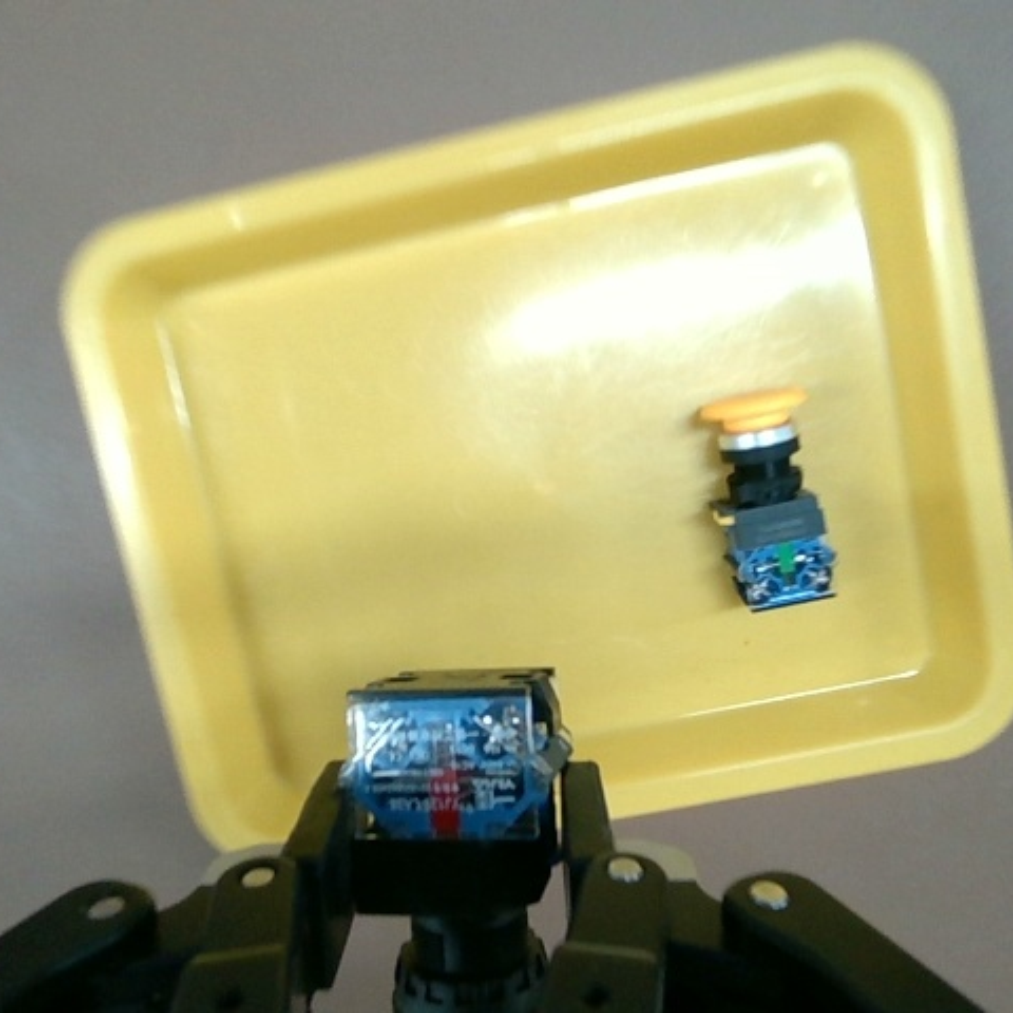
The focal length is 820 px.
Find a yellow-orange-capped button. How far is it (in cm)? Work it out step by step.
Position in the image: (767, 410)
Edges: (705, 421), (802, 402)
Apparent size = √((802 − 705)² + (421 − 402)²) = 99 px
Physical size ≈ 3.5 cm
Distance = focal length × physical size / apparent size = 820 × 3.5 / 99 = 29.0 cm
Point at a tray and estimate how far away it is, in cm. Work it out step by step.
Position in the image: (395, 389)
Edges: (125, 562), (989, 382)
Apparent size = √((989 − 125)² + (562 − 382)²) = 883 px
Physical size ≈ 33.3 cm
Distance = focal length × physical size / apparent size = 820 × 33.3 / 883 = 30.9 cm
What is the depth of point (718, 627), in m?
0.335
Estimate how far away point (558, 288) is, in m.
0.322
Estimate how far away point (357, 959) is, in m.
0.362
